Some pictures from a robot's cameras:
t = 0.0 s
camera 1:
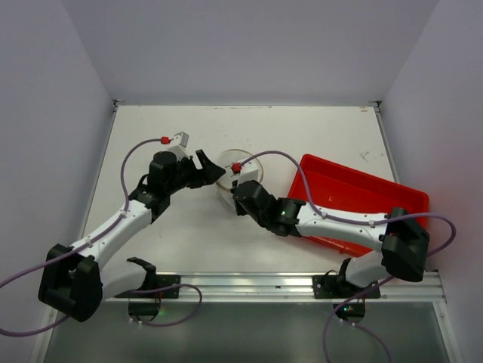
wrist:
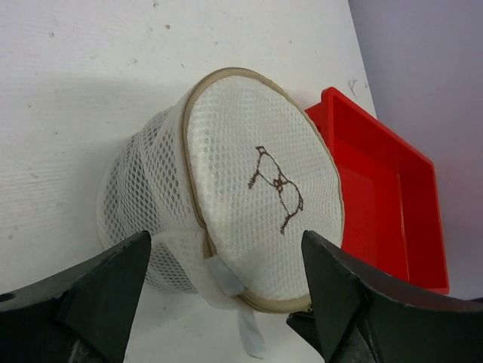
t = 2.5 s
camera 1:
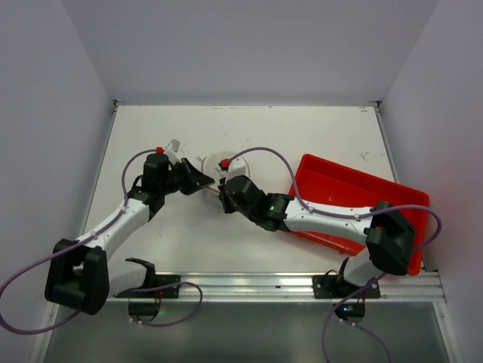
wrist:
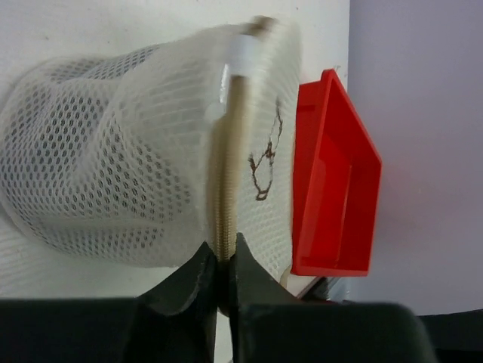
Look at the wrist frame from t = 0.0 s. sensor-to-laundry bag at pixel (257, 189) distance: 17.6 cm.
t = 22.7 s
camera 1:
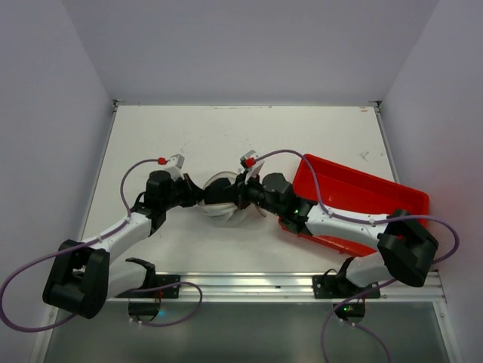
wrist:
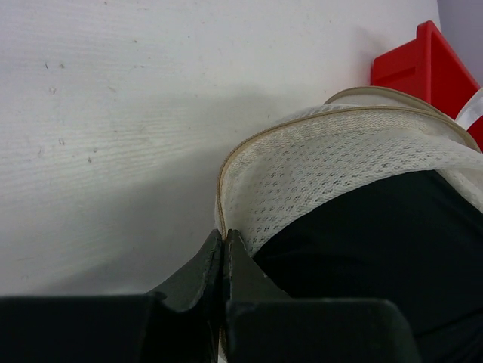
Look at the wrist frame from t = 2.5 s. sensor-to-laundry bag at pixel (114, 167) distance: 14.2 cm.
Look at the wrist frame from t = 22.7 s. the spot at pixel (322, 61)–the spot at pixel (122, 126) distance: 24.5 cm.
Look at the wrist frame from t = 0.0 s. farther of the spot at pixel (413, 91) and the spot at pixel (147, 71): The spot at pixel (413, 91).
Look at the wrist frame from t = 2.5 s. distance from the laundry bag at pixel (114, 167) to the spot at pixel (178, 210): 3.8 cm.
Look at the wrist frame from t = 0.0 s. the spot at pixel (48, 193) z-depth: 23.8 cm.
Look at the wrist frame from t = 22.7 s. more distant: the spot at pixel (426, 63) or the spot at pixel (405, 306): The spot at pixel (426, 63).
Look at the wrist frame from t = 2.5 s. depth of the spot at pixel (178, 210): 14.1 cm.
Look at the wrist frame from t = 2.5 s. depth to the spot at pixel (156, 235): 15.7 cm.
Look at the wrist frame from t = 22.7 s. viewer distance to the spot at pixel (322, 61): 33.8 cm.
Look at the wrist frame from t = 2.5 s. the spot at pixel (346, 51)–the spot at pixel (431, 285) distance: 60.5 cm.
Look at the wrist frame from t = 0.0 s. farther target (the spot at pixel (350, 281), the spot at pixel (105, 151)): The spot at pixel (105, 151).
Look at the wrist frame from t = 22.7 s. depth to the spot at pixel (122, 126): 19.3 cm.
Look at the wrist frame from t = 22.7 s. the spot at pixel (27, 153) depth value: 16.0 cm.
